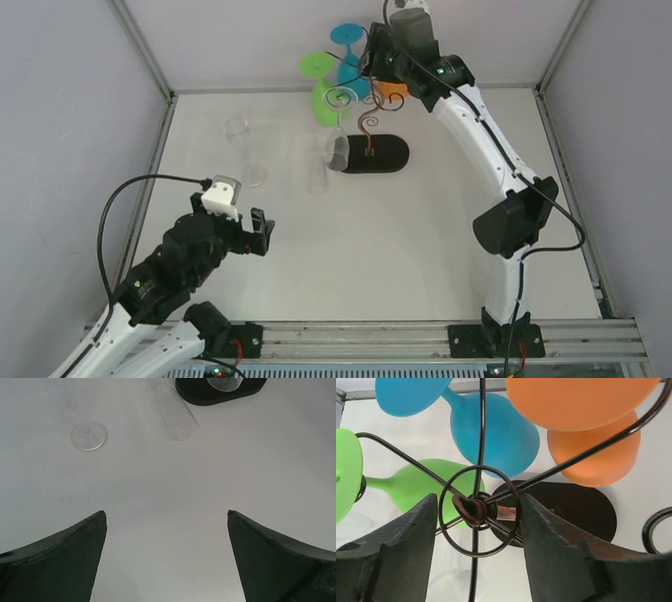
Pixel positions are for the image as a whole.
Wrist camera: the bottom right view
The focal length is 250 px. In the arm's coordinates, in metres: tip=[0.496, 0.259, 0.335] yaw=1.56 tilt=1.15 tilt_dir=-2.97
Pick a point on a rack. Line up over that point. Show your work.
Rack: pixel (581, 512)
Where the gripper would land: (478, 497)
Gap right in the picture ≈ 0.061 m
Gap up in the picture ≈ 0.005 m, after correcting for the viewing angle (in raw pixels, the point is below the landing spot)
Picture right, in the arm's axes = (cos(yaw), sin(yaw)) = (cos(1.56), sin(1.56)) = (0.011, 1.000)
Picture up, in the arm's axes = (-sin(yaw), cos(yaw)) = (-1.000, 0.011)
Move = gap right × picture right + gap up × picture up = 0.061 × (0.011, 1.000) + 0.005 × (-1.000, 0.011) = (-0.004, 0.061) m
Target = tip + move = (0.496, 0.259) + (-0.004, 0.061) = (0.492, 0.320) m
Length of the move = √((-0.004)² + 0.061²) = 0.061 m
Lined up before moving (within 0.02 m)? 0.061 ≥ 0.02, so no
